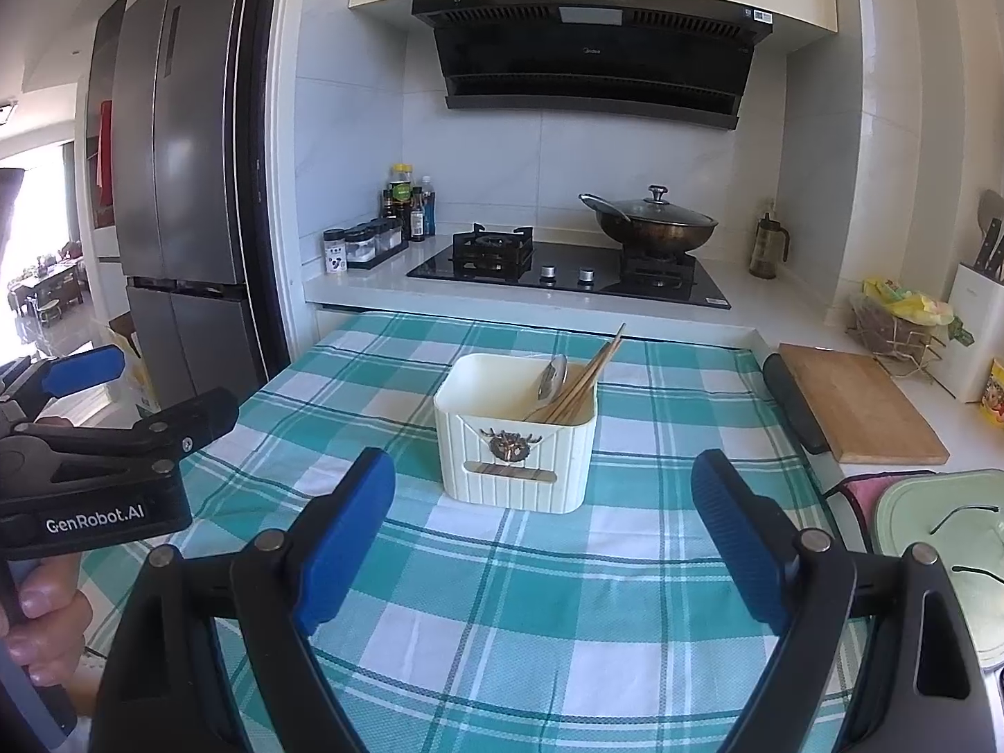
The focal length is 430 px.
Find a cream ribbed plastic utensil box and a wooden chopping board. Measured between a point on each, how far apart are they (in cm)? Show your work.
Cream ribbed plastic utensil box: at (484, 401), depth ≈ 51.2 cm
Wooden chopping board: at (869, 423), depth ≈ 44.7 cm
Offset across the image ≈ 52.1 cm
Depth offset = 51.2 - 44.7 = 6.5 cm
Straight-line distance = sqrt(offset across the image^2 + depth offset^2) = sqrt(52.1^2 + 6.5^2) = 52.5 cm
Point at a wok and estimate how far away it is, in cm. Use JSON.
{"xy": [653, 226], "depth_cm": 91.1}
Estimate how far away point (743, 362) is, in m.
0.753
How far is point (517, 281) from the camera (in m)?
0.965
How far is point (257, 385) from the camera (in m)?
0.999
